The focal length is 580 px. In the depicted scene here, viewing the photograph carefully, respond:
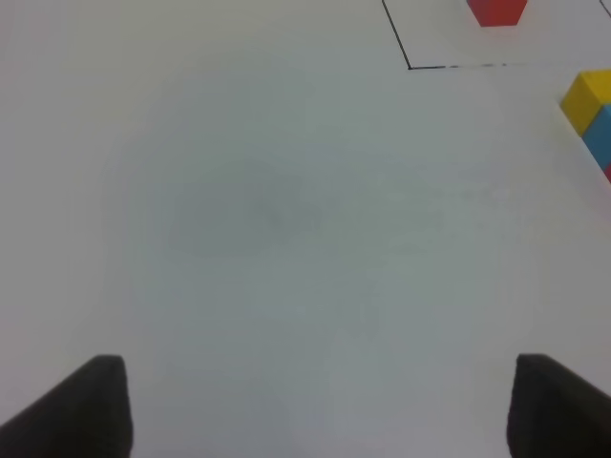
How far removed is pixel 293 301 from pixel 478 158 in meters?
0.21

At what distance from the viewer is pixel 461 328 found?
374 mm

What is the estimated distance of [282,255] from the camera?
397 mm

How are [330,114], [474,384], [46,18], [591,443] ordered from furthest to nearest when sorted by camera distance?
[46,18] > [330,114] > [474,384] > [591,443]

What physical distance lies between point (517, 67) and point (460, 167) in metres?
0.16

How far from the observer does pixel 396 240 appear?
415 millimetres

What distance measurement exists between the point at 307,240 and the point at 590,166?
9.99 inches

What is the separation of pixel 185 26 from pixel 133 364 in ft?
1.15

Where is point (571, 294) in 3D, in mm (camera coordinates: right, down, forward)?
(179, 42, 401)

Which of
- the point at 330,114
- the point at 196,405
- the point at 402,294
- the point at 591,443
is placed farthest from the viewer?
the point at 330,114

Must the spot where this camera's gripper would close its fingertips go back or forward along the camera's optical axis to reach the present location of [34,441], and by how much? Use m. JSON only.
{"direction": "back", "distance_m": 0.039}

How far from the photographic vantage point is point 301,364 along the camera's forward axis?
34.8cm

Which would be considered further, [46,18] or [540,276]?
[46,18]

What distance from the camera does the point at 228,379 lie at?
33.7 centimetres

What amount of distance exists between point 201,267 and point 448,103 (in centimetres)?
27.5

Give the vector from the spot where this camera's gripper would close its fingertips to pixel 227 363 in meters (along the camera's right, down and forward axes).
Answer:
(-0.052, 0.047, 0.220)

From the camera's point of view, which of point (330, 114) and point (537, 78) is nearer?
point (330, 114)

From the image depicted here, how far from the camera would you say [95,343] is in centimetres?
34.4

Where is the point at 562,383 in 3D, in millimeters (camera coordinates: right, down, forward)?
(44, 26, 102)

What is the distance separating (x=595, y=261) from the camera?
1.380ft

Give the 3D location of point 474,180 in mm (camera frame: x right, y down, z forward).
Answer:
(130, -41, 461)

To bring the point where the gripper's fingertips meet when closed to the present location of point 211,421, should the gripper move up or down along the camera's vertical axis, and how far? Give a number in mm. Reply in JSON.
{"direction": "down", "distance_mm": 74}

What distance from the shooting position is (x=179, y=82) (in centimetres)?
50.1

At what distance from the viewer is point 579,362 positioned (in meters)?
0.37

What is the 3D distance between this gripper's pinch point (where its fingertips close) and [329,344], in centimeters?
23.7

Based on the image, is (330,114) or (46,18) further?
(46,18)

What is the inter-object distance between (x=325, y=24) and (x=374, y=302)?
32.3cm
